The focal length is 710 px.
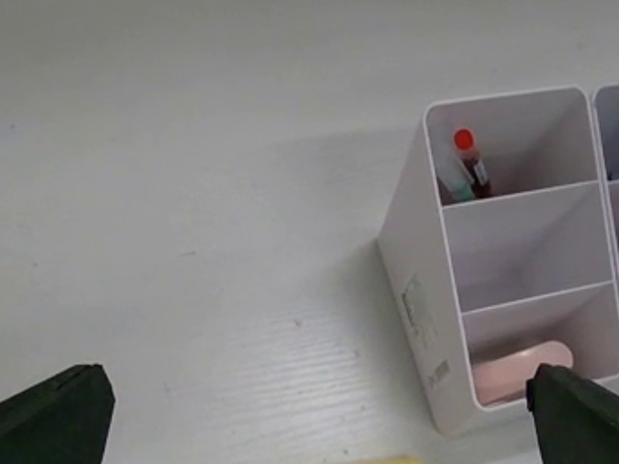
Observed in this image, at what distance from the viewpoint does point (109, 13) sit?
0.536 meters

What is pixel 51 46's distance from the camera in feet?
1.692

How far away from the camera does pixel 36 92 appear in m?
0.496

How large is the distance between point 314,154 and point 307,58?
8.4cm

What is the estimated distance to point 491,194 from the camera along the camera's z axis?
441 millimetres

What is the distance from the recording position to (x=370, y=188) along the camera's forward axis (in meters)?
0.490

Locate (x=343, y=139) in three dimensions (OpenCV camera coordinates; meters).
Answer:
(0.025, -0.064, 0.507)

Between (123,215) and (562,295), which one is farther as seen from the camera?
(123,215)

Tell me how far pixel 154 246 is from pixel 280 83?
0.156m

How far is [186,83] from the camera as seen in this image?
514mm

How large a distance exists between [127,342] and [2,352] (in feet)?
0.228

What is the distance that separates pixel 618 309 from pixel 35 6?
0.444 metres

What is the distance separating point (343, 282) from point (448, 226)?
0.103 metres

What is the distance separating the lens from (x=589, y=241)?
15.22 inches

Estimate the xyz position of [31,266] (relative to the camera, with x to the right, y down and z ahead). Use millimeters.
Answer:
(-168, 22, 437)

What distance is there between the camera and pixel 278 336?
432 mm

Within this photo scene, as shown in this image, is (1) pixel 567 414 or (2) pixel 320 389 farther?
(2) pixel 320 389

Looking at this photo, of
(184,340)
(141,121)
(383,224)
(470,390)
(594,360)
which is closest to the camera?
(470,390)

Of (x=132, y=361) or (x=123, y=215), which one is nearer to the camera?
(x=132, y=361)

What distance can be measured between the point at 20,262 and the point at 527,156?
312 millimetres

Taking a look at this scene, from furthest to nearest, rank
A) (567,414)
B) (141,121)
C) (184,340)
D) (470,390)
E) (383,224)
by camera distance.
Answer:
(141,121) → (383,224) → (184,340) → (470,390) → (567,414)

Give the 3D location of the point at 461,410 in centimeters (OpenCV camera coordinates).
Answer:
(8.2, 9.7, 37.2)

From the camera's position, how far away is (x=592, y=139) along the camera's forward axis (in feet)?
1.230
